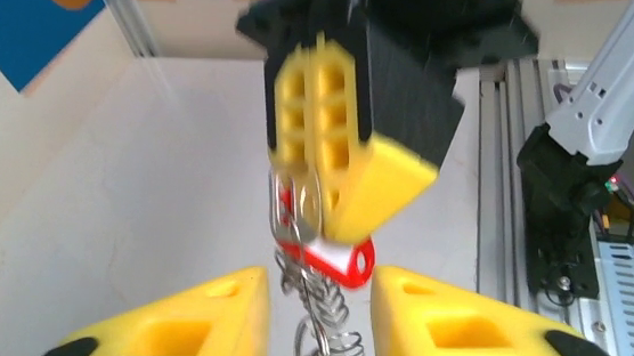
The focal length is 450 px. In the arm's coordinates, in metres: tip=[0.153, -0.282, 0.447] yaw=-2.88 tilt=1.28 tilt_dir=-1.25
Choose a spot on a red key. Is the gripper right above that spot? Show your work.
Red key: at (330, 259)
Spot straight below the gripper: below the image
Gap right in the image ≈ -0.004 m
Gap up in the image ≈ 0.030 m
Image right, in the arm's axes = (cos(yaw), sin(yaw)) = (cos(-2.88), sin(-2.88)) = (-0.966, -0.259)
Image up, in the arm's axes = (-sin(yaw), cos(yaw)) = (0.259, -0.966)
Move = gap right * image right + gap up * image up = -0.004 * (-0.966, -0.259) + 0.030 * (0.259, -0.966) = (0.012, -0.028) m
Goal = tip + move = (0.153, -0.282) + (0.012, -0.028) = (0.165, -0.310) m
Length of the move = sqrt(0.012^2 + (-0.028)^2) = 0.030 m
Lined up (within 0.02 m)? 0.030 >= 0.02, so no
